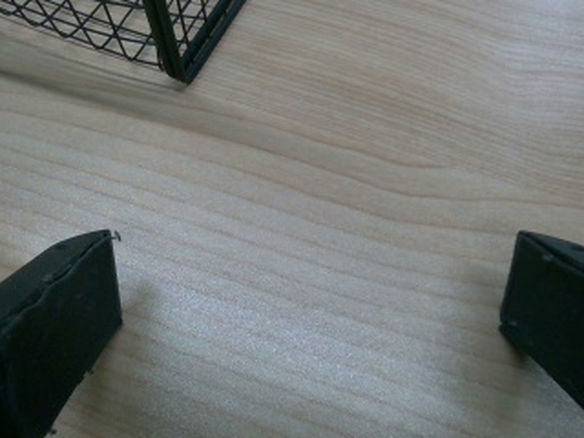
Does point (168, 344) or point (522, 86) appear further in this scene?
point (522, 86)

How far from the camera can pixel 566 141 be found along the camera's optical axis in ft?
0.402

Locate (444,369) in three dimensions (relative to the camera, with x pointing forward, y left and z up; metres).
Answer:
(0.092, -0.035, -0.034)

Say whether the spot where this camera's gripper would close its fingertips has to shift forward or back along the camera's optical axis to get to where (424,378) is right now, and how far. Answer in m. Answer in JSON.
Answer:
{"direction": "back", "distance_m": 0.021}

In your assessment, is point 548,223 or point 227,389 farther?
point 548,223

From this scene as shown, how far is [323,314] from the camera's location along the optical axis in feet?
0.317

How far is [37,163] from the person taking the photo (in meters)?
0.113

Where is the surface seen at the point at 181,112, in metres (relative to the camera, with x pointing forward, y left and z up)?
(0.123, 0.035, 0.034)

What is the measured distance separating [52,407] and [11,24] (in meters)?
0.143

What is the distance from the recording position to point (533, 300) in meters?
0.077

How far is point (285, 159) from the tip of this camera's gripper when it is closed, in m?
0.025

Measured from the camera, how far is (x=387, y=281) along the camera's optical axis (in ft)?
0.331

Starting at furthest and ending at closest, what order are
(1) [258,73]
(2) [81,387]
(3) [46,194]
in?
(1) [258,73], (3) [46,194], (2) [81,387]

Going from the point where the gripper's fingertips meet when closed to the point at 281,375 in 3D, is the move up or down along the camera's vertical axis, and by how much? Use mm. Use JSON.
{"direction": "down", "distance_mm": 29}

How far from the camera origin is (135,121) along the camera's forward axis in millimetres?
121

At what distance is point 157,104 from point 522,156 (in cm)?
11.2

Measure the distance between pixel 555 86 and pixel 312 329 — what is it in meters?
0.113

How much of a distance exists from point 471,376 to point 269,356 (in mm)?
46

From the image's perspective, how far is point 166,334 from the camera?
93mm

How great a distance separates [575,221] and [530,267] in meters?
0.047

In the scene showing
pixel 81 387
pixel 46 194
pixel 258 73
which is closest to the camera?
pixel 81 387

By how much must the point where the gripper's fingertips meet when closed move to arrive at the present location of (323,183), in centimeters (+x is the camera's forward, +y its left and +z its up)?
(0.1, -0.5, 1.7)

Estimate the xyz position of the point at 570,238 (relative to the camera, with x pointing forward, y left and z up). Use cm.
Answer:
(10.8, -7.4, -0.5)

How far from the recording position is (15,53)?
13.3 centimetres

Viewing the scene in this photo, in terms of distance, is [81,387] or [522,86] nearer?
[81,387]

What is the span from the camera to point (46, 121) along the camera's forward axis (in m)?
0.120

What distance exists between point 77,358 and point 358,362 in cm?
5.9
